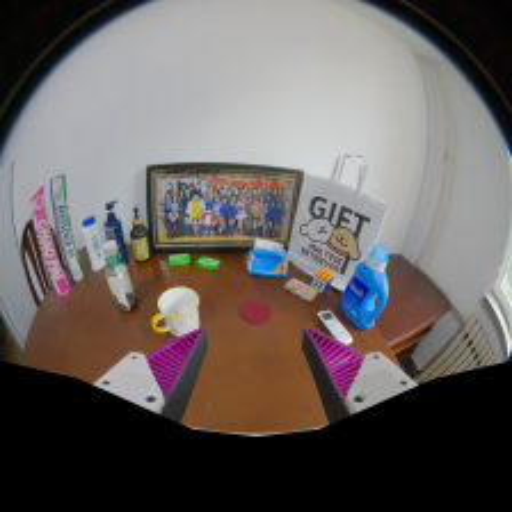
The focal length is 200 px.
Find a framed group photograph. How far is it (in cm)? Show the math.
Location: (225, 204)
Edge pixels: (225, 165), (225, 248)
Size in the image = 248 - 165 = 83 px
Actual size ~ 31.7 cm
Distance from the camera = focal length * actual size / size in the image = 200 * 31.7 / 83 = 76.4 cm
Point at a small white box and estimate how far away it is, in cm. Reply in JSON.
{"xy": [300, 286], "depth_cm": 62.7}
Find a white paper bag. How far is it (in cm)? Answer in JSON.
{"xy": [339, 225], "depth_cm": 59.2}
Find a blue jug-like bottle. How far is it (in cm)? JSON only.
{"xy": [364, 286], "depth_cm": 48.7}
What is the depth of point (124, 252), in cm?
62.4
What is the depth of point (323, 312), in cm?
54.9
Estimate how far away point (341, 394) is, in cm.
6.6
